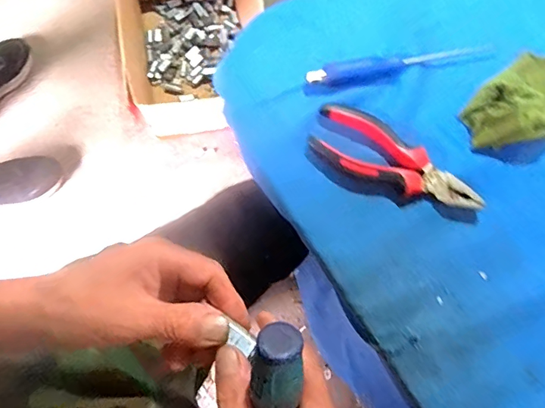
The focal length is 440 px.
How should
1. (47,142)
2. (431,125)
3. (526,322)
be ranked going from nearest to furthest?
(526,322) → (431,125) → (47,142)

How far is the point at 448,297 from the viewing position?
1.239 feet

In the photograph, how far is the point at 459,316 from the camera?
373mm

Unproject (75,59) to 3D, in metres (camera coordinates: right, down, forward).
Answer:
(-0.475, -0.349, 1.072)

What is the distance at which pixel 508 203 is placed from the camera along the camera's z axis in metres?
0.400

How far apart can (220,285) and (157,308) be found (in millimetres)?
48

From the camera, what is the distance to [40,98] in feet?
3.426

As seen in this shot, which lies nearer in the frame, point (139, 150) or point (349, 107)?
point (349, 107)

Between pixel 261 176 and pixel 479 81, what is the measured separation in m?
0.231

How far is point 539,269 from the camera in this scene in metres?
0.385

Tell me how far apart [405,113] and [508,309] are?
194mm

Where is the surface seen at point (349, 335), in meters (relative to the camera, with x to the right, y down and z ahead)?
(0.120, 0.204, 0.692)

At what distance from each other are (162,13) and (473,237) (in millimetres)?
968

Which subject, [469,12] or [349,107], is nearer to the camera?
[349,107]

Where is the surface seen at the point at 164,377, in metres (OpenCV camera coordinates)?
(-0.115, 0.186, 0.480)

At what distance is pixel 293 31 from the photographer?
1.373 ft

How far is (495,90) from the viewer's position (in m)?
0.402

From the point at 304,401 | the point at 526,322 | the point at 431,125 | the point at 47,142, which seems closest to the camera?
the point at 304,401

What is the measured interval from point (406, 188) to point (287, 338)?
19.7cm

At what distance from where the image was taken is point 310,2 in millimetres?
424

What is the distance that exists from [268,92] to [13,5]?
3.317 feet

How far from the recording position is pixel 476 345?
0.366 meters

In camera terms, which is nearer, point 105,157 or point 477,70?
point 477,70
